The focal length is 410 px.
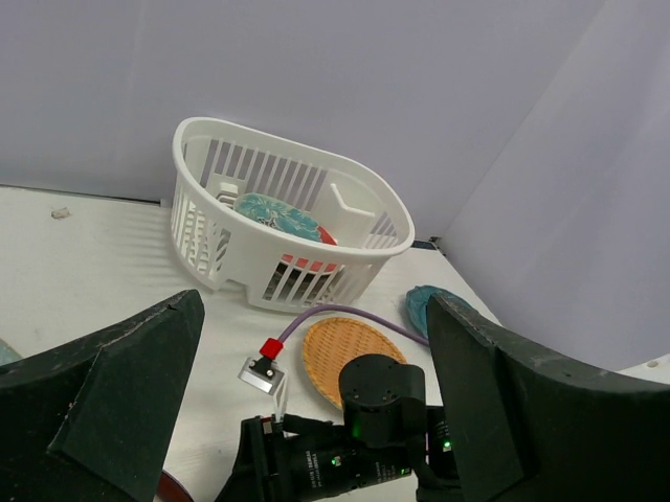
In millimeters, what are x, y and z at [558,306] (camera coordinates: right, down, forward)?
(487, 109, 857)

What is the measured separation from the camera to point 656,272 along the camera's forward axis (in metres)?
0.719

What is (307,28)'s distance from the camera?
665mm

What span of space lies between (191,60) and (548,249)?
791 mm

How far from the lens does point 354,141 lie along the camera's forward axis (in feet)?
2.769

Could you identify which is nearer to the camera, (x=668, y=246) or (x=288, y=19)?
(x=288, y=19)

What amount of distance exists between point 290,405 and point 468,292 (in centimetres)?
57.8

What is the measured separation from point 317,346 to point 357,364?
257mm

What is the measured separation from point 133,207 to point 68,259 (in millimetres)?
168

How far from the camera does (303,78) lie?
0.719 metres

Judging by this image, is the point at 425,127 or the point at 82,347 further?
the point at 425,127

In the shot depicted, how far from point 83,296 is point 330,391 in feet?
1.113

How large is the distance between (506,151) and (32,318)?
993 mm

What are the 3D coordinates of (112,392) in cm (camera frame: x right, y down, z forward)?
(-4.8, 3.1, 9.1)

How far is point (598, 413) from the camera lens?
5.4cm

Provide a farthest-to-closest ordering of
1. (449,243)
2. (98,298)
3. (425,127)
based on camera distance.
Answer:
(449,243) > (425,127) > (98,298)

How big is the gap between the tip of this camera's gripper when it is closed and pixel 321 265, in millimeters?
417

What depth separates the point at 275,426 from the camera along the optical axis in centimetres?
35.2

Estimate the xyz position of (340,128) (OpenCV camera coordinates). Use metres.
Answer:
(0.028, -0.251, 0.812)

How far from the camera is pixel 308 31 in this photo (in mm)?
669

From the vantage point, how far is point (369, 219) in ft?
2.644

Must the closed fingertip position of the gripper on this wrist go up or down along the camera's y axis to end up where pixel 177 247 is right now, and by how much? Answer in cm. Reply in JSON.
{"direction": "up", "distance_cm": 2.8}

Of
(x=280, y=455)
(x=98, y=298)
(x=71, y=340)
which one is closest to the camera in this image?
(x=280, y=455)

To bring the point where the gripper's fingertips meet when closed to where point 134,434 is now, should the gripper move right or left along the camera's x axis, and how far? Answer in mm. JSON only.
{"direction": "left", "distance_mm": 42}

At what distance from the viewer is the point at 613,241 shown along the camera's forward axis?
0.779m

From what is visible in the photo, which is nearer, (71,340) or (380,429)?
(380,429)

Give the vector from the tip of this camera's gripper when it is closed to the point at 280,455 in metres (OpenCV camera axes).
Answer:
(-0.034, 0.151, 0.192)
